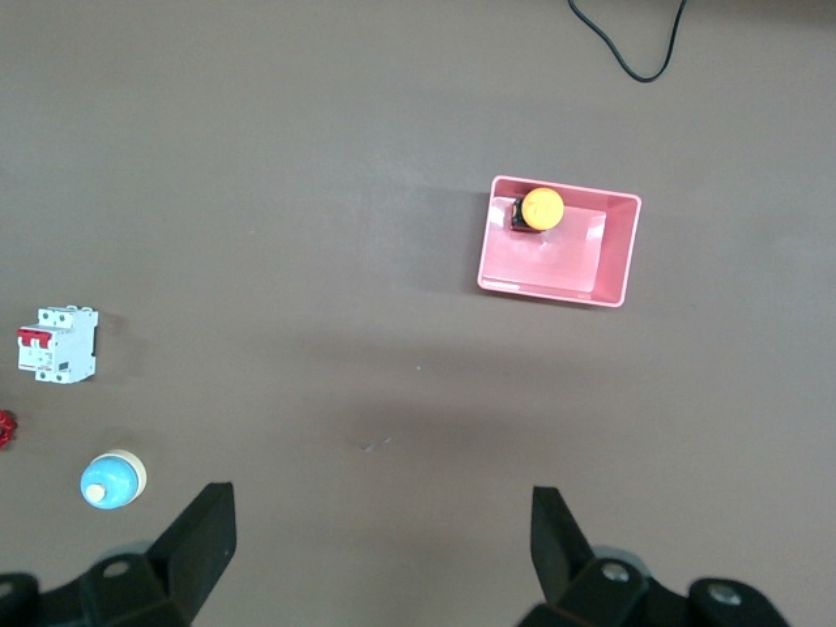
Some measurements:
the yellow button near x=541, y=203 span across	1.6 inches.
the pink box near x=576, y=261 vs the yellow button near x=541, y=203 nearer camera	The yellow button.
